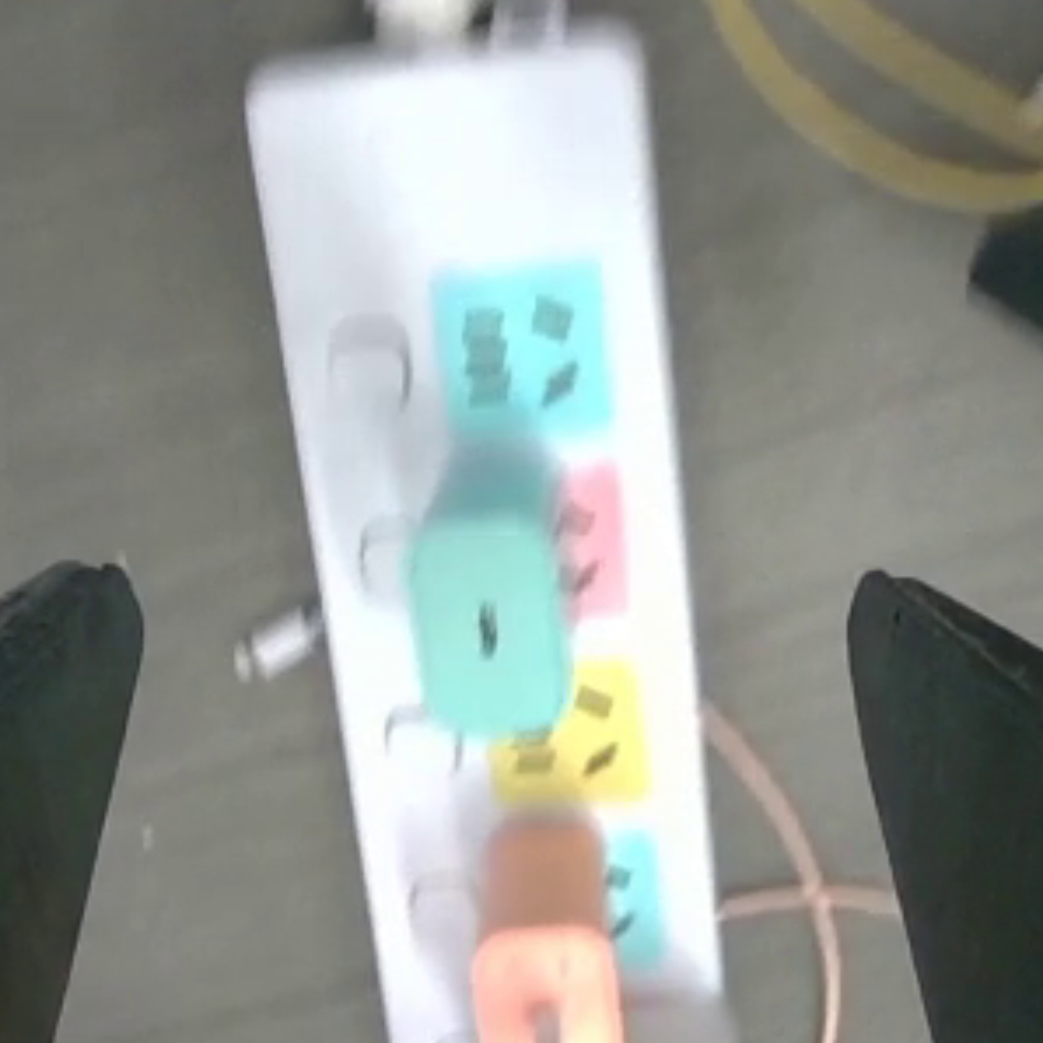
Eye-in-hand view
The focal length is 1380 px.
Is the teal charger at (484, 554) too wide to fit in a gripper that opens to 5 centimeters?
nope

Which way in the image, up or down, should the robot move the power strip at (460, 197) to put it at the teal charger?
down

